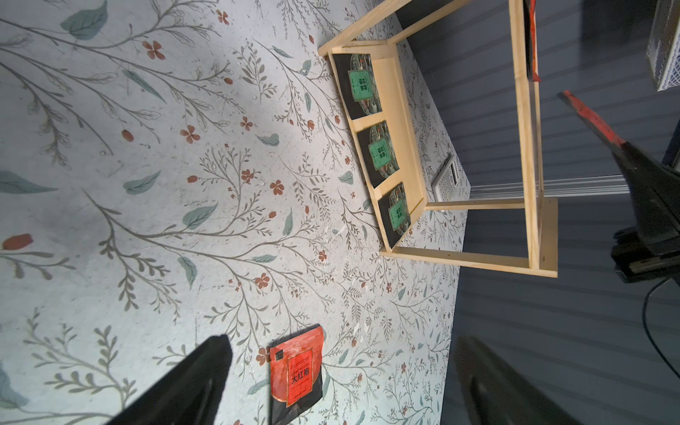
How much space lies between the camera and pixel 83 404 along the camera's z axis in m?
0.16

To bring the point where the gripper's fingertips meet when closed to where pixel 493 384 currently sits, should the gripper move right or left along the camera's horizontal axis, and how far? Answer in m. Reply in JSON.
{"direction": "right", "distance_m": 0.047}

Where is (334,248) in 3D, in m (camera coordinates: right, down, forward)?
(-0.007, 0.047, 0.334)

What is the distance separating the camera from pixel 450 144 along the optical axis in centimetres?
69.5

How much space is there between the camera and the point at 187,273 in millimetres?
203

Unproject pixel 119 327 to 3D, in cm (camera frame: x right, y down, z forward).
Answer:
(-15.8, 7.8, 17.1)

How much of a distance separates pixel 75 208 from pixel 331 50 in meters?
0.29

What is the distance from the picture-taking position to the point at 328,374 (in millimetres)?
320

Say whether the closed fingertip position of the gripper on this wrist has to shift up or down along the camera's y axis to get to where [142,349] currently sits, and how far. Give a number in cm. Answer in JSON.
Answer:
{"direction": "down", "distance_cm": 4.7}

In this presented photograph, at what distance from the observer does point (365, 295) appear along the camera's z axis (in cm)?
38.3

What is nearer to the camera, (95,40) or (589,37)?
(95,40)

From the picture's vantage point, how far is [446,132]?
2.208 feet

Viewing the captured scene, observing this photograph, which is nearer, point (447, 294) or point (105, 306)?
point (105, 306)

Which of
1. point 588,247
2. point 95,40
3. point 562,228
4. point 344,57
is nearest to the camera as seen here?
point 95,40

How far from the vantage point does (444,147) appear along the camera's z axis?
657mm

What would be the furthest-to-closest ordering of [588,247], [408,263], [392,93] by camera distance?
1. [588,247]
2. [408,263]
3. [392,93]

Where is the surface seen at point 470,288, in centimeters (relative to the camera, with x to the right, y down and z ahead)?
(41.0, 22.3, 74.3)

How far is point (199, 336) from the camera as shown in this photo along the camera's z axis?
0.684 feet

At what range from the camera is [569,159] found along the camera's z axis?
2.114 ft

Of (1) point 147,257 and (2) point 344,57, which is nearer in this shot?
(1) point 147,257

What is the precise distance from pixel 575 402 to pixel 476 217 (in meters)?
0.49

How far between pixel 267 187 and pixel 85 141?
13.8cm

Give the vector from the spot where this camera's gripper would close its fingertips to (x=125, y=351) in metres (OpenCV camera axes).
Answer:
(-0.156, 0.045, 0.078)

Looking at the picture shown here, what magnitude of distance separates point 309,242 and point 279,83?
7.04 inches

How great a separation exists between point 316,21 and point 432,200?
0.43m

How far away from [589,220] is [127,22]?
0.98 m

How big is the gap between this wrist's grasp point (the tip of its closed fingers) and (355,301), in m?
0.28
